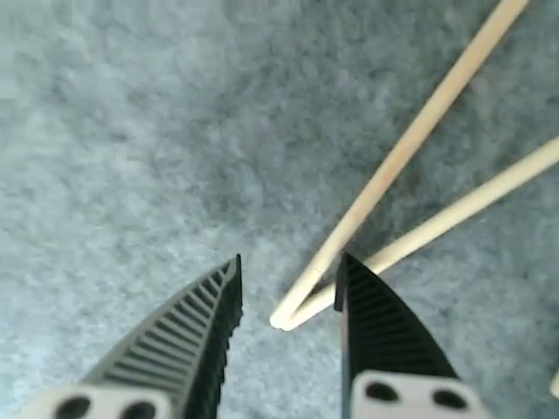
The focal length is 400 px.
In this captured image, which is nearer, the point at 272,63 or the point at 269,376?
the point at 272,63

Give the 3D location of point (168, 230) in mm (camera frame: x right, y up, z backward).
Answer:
(-36, -9, -139)

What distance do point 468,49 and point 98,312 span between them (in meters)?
0.15

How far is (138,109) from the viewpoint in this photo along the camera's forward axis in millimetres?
124

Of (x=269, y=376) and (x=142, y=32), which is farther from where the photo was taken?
(x=269, y=376)

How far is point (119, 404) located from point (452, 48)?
0.407 feet

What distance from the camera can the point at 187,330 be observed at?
9.4cm

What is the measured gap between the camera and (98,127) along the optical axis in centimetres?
12.6

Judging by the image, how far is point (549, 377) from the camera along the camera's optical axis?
0.536ft

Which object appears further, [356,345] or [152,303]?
[152,303]

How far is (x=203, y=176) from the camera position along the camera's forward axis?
0.13m

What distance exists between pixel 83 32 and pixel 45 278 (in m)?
0.09

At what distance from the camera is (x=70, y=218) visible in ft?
0.45

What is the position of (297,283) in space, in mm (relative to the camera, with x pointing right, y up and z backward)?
(10, -29, -145)

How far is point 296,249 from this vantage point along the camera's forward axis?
14.2 centimetres

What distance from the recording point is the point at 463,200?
132mm

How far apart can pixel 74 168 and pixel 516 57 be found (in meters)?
0.14

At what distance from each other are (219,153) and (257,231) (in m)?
0.03

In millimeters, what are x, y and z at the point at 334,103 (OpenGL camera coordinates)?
(20, 32, -124)

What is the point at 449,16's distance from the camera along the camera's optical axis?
11.5 centimetres

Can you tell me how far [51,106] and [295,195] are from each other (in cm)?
8.2
